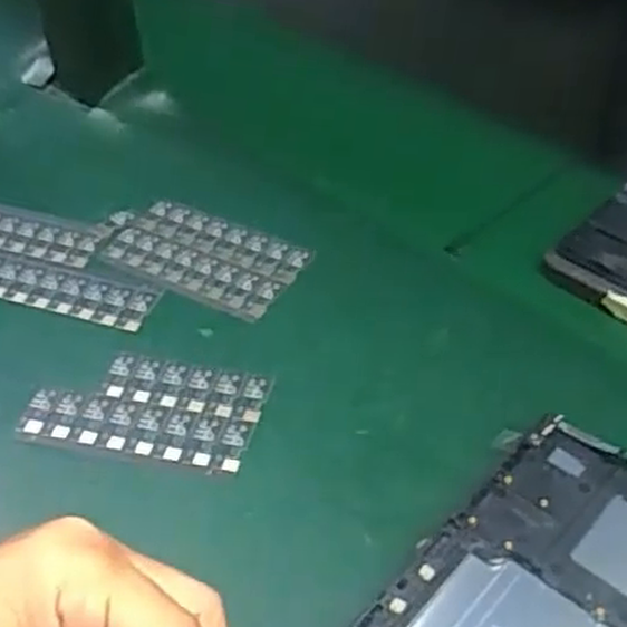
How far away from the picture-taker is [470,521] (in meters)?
0.292

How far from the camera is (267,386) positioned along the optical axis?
36.3 cm

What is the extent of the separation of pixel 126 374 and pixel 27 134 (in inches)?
8.17

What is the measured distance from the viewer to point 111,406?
359 mm

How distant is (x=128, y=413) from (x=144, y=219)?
0.125 metres

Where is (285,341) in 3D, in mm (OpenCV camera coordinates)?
(-12, 13, 381)

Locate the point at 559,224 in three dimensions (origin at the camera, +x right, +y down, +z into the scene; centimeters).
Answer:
(12.2, -4.4, 42.7)

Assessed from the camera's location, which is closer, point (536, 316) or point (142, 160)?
point (536, 316)

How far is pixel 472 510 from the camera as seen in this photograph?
0.970ft

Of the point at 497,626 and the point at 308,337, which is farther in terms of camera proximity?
the point at 308,337

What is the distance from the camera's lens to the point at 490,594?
0.275 metres

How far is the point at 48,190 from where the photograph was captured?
1.546 ft

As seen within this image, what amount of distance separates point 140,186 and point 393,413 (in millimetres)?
204

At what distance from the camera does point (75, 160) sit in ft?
1.612

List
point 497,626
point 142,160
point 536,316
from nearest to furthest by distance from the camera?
point 497,626 < point 536,316 < point 142,160

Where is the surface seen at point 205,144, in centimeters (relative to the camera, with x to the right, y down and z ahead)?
(-6.1, -9.6, 50.1)

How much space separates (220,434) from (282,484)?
0.114 feet

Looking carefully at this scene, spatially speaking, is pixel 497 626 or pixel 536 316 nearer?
pixel 497 626

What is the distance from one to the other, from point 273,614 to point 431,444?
0.295 ft

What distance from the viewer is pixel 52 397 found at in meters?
0.363

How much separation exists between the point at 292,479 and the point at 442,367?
0.085 meters

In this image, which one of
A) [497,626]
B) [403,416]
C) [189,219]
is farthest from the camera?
[189,219]

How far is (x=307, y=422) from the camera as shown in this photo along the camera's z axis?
349mm
